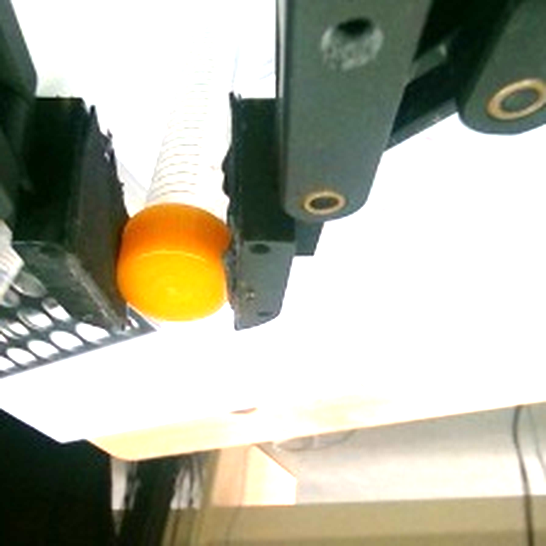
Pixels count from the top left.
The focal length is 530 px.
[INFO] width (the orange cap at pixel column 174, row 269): 1.9 centimeters
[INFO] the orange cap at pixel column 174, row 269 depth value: 9.1 centimeters
